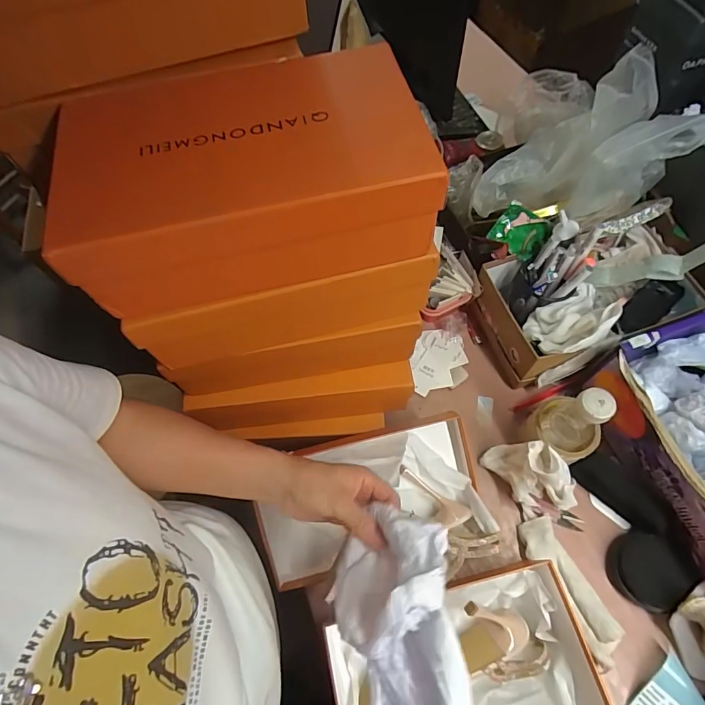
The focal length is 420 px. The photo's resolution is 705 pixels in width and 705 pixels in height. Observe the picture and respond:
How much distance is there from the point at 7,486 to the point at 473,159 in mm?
752

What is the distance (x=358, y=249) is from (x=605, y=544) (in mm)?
554

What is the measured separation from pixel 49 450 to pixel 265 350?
0.227 meters

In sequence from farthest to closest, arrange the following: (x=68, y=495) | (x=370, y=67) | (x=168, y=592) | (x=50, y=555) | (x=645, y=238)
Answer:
1. (x=645, y=238)
2. (x=370, y=67)
3. (x=168, y=592)
4. (x=68, y=495)
5. (x=50, y=555)

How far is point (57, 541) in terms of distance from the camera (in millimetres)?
222

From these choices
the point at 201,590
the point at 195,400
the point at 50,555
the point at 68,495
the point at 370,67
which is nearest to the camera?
the point at 50,555

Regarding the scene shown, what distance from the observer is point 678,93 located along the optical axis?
0.780 metres

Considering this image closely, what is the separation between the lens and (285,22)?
372 millimetres

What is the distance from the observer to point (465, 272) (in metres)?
0.718

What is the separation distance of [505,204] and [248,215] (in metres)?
0.545

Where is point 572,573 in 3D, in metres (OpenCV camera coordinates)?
(0.297, 0.299, 0.568)

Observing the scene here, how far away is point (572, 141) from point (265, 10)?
478 millimetres

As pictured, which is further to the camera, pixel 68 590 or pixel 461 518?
pixel 461 518

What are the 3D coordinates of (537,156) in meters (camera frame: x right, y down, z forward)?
(0.296, -0.315, 0.674)

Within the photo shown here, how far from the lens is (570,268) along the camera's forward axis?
0.645 meters

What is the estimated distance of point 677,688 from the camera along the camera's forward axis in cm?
50.2

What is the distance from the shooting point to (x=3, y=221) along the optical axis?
1.482 m

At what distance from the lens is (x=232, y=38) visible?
1.226 feet

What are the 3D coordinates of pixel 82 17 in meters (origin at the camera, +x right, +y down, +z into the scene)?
(-0.211, -0.262, 0.329)

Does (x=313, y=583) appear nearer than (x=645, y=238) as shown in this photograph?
Yes

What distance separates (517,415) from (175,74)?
2.056ft

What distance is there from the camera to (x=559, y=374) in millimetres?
649

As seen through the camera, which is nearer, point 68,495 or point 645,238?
point 68,495
